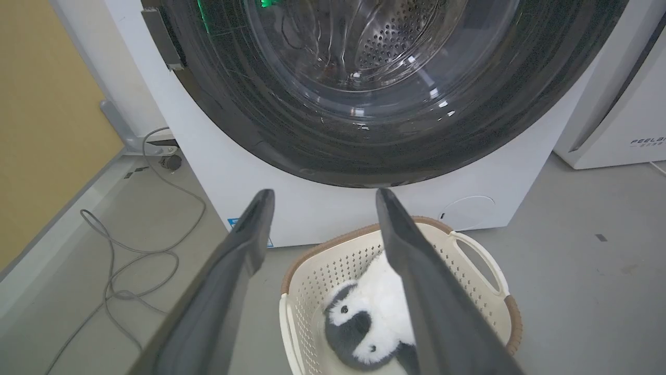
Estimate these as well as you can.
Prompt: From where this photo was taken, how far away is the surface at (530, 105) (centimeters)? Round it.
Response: around 31 cm

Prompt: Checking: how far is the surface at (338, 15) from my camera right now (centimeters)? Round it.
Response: around 32 cm

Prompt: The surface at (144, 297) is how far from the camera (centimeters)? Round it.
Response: around 55 cm

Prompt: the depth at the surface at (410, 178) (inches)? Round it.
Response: around 15 in

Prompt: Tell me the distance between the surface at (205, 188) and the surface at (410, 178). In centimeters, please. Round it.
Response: around 35 cm

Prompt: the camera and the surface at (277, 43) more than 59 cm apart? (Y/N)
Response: N

